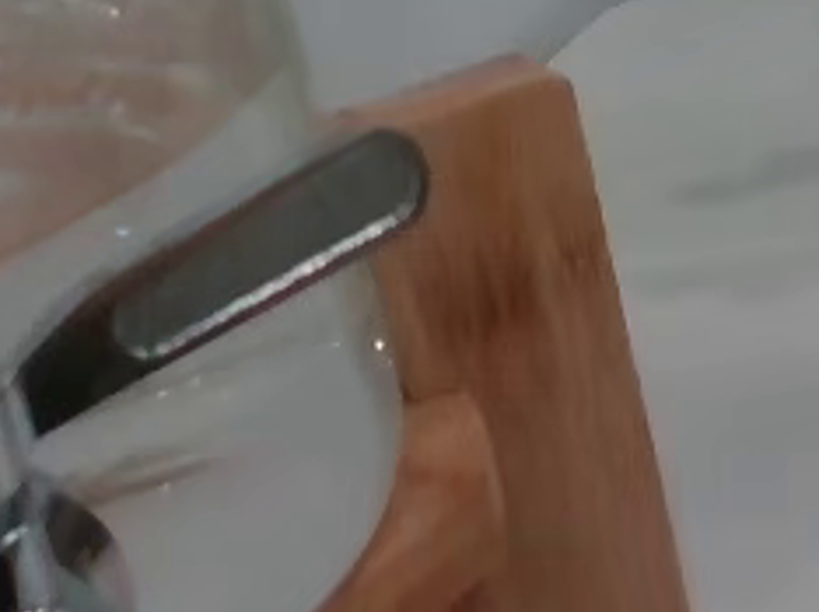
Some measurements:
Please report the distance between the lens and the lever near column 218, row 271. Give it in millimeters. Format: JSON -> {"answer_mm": 184}
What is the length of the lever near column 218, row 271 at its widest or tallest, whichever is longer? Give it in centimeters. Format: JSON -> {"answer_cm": 4}
